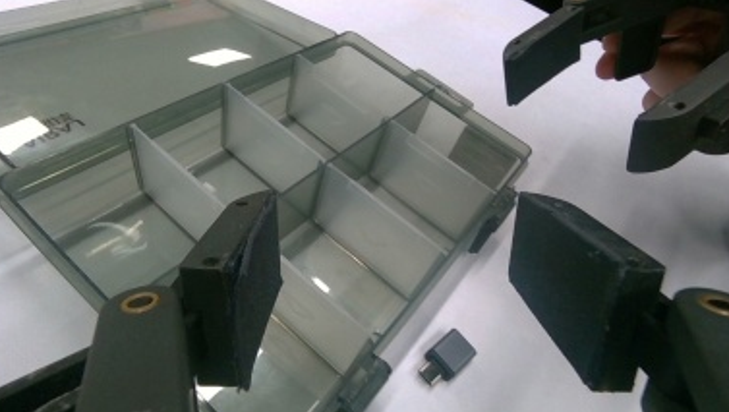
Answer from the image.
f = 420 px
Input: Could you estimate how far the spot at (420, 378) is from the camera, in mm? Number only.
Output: 174
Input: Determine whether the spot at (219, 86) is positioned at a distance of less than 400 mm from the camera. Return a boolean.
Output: true
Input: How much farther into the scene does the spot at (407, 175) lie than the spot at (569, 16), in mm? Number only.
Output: 52
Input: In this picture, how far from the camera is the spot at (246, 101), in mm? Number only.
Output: 191
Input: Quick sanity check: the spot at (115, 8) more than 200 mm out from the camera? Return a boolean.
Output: true
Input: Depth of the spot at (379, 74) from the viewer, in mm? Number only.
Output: 256
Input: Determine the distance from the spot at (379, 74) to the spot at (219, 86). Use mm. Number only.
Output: 101
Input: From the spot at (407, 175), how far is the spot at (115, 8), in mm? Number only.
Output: 228
